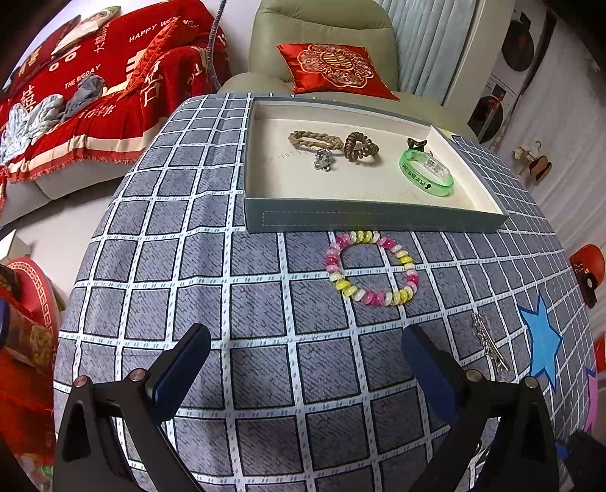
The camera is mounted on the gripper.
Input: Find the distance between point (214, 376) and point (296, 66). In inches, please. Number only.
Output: 38.8
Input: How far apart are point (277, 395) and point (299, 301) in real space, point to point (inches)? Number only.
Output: 2.4
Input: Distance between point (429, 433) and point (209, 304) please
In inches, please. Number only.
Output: 6.6
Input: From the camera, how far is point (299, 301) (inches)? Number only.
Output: 5.8
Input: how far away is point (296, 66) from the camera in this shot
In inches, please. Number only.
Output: 26.5
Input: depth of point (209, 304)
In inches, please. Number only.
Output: 5.4
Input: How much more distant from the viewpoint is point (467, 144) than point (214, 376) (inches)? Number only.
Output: 11.2
